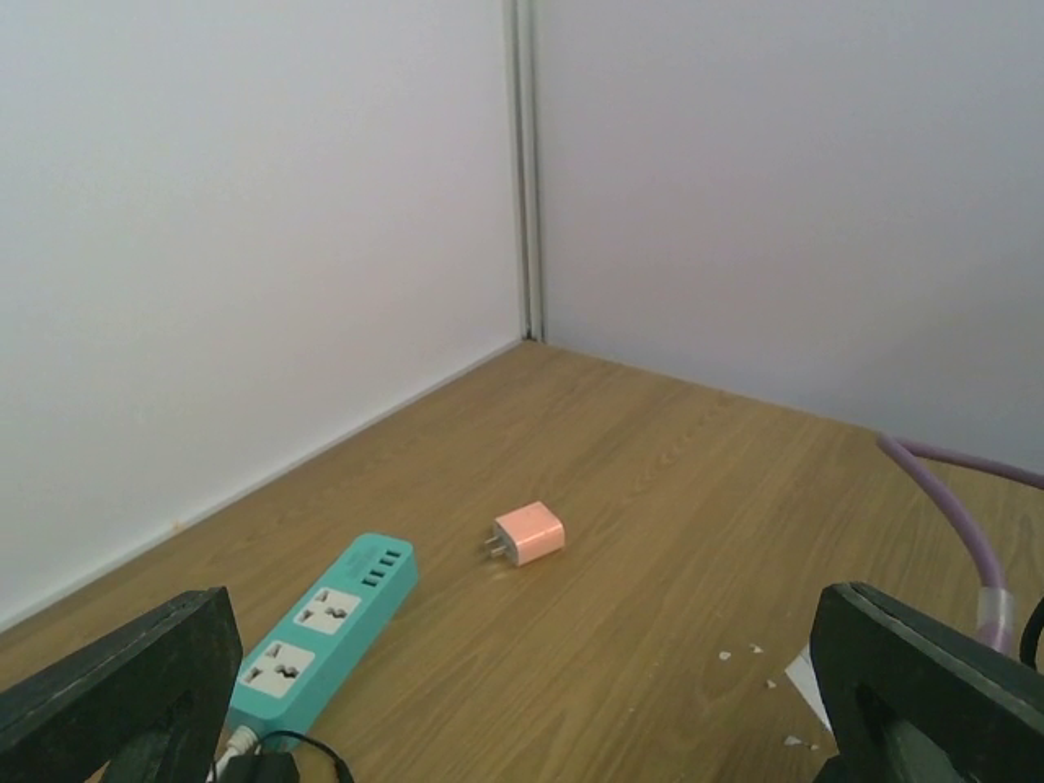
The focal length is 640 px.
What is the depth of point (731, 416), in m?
0.683
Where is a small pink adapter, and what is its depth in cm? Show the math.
Pixel: (529, 534)
Edge pixels: (514, 511), (534, 559)
Apparent size = sqrt((534 - 514)^2 + (559 - 511)^2) = 52 px
Actual size ≈ 4.1 cm
Distance from the camera = focal length * actual size / apparent size = 640 * 4.1 / 52 = 50.5 cm
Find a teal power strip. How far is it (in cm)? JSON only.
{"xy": [318, 628], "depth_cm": 41.4}
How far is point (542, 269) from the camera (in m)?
0.895
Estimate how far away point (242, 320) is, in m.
0.585
